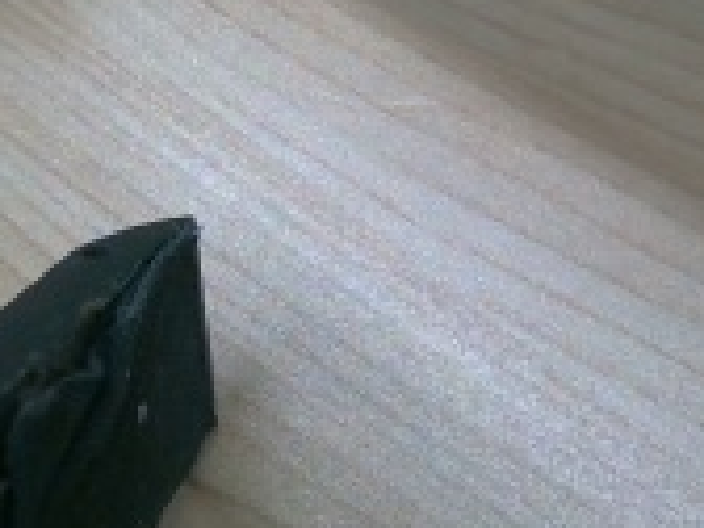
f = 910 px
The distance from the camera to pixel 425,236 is 10.9 cm.
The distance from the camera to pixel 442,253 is 10.8 cm.
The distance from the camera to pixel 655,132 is 11.0 cm.
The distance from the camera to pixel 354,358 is 10.4 cm.
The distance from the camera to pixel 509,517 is 9.4 cm.
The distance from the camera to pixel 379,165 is 11.4 cm.
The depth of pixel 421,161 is 11.4 cm.
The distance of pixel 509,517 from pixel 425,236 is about 3.4 cm.
